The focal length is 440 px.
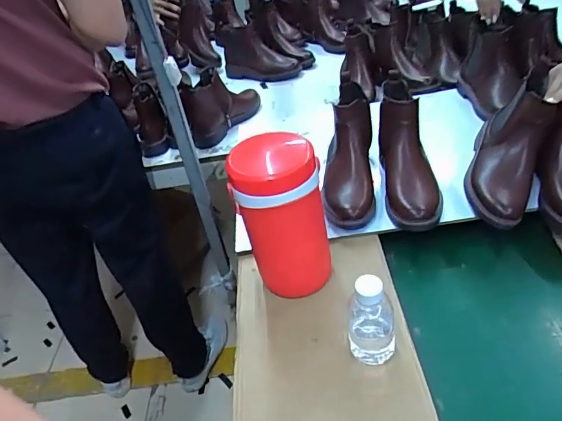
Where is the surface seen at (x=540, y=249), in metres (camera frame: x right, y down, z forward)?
(0.433, 0.065, 0.726)

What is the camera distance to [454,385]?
0.564 metres

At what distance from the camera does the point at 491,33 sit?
98.2 cm

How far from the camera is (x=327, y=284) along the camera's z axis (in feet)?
2.248

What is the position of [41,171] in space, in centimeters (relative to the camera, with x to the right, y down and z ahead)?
(-50.1, -8.2, 91.0)

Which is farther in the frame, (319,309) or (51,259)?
(51,259)

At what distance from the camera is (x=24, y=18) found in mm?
714

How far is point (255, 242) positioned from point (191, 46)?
1.239 m

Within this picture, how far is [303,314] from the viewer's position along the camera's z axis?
0.657 metres

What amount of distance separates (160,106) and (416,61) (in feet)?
2.441

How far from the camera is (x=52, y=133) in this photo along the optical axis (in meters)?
0.885

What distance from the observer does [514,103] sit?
29.28 inches

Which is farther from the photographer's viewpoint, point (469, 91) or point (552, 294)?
point (469, 91)

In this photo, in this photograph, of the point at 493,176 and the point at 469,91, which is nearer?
the point at 493,176

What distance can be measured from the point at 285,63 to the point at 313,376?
1.172 m

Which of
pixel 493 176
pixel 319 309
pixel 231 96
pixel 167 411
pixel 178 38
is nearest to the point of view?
pixel 319 309

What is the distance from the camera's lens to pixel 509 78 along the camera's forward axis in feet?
3.063

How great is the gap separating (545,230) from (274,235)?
1.564 feet

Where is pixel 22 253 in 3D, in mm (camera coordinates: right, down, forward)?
(-636, 106, 1073)

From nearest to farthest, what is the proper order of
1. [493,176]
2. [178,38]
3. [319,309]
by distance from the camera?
[319,309] < [493,176] < [178,38]

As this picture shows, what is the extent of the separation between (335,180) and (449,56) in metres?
0.630

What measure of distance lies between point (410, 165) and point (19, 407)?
0.635m

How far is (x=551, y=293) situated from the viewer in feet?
2.161
